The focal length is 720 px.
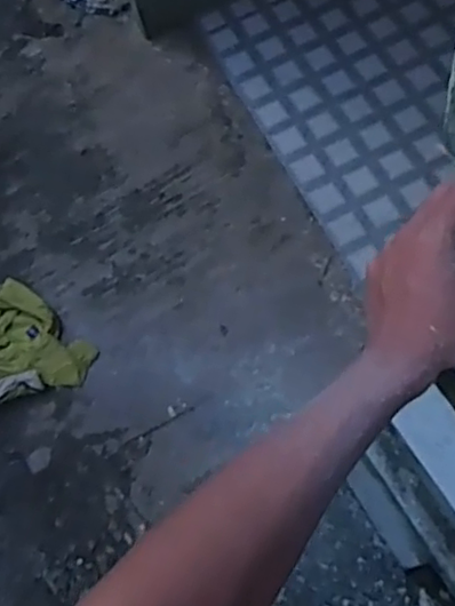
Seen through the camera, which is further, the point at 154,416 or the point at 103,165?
the point at 103,165

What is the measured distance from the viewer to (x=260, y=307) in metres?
1.731

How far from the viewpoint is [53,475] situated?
63.30 inches

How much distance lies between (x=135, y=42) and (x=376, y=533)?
152.6 cm

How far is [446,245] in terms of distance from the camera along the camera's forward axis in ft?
1.549

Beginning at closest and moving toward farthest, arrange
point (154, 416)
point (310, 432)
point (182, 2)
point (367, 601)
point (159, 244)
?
point (310, 432), point (367, 601), point (154, 416), point (159, 244), point (182, 2)

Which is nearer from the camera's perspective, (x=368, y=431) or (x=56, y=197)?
(x=368, y=431)

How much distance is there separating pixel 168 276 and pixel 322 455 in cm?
139.8

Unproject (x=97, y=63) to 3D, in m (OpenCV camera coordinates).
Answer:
(-0.390, -0.720, 2.116)

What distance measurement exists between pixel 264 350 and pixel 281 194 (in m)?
0.417

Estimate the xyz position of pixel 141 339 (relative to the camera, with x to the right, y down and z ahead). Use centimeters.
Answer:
(-20.7, 8.5, 172.3)

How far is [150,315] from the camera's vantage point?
1.747m

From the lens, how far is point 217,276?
177.2 centimetres

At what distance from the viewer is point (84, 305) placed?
1781 mm

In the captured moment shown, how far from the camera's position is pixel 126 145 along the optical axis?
1977 mm

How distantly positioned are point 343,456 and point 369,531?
110.7cm

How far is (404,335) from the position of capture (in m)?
0.470

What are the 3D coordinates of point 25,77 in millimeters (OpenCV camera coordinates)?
(-601, -673, 2097)

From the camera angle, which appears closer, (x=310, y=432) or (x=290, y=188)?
(x=310, y=432)

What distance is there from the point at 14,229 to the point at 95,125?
38.3 cm

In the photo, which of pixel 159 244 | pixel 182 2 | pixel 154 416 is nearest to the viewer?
pixel 154 416

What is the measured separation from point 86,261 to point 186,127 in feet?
1.535

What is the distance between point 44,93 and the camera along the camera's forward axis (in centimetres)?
205.7
